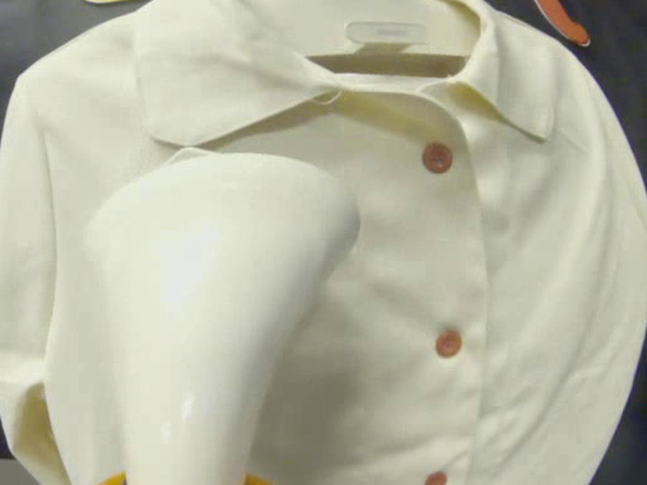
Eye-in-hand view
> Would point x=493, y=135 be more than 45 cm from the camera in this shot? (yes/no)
no
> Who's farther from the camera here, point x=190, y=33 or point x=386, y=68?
For point x=190, y=33 versus point x=386, y=68, the deeper object is point x=386, y=68.
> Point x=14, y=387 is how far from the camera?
Measured from the camera, point x=14, y=387 is 14.4 cm away.
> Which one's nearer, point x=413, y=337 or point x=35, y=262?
Comparing how far point x=413, y=337 and point x=35, y=262 are from the camera, the nearer is point x=35, y=262.
